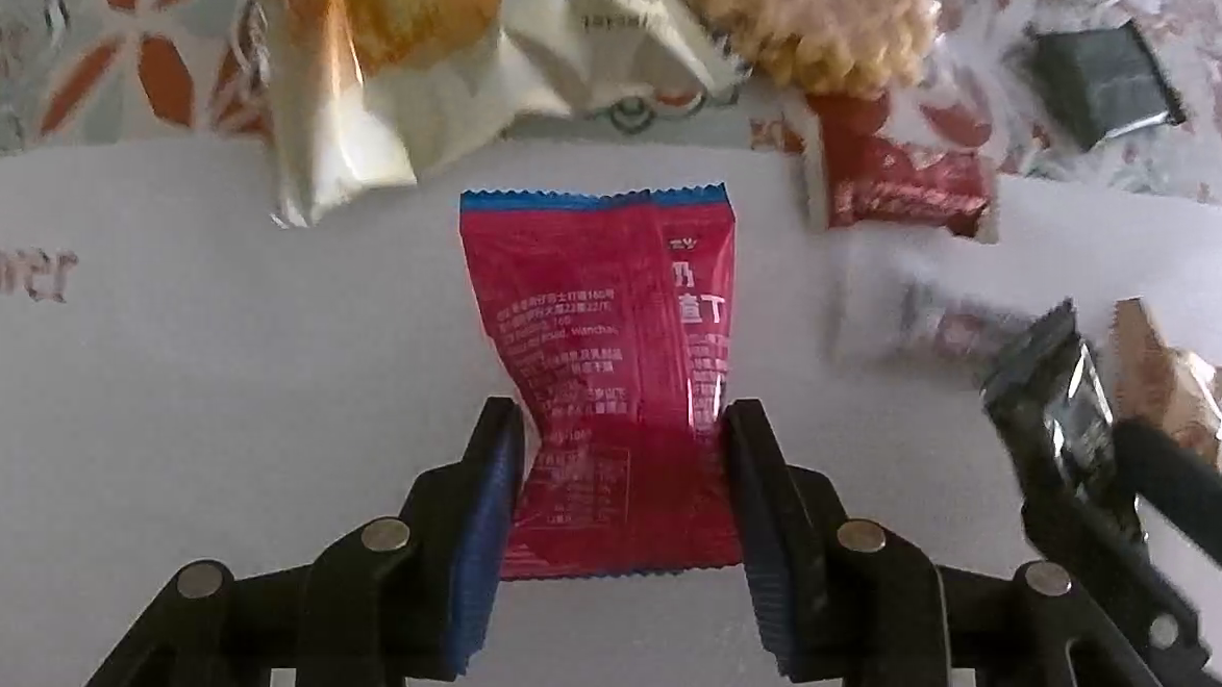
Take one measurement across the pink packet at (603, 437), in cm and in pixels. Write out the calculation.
Physical span ~ 7.3 cm
Endpoints: (596, 198), (607, 573)
Span in the image = sqrt((607 - 596)**2 + (573 - 198)**2) = 375 px
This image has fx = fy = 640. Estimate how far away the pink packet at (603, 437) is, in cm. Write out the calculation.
Distance from the camera = focal length * physical span / span in the image = 640 * 7.3 / 375 = 12.5 cm
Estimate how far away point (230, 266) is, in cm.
15.8
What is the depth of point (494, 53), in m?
0.139
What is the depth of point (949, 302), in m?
0.171
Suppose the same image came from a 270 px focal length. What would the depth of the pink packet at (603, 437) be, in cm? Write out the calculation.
Distance from the camera = focal length * physical span / span in the image = 270 * 7.3 / 375 = 5.3 cm
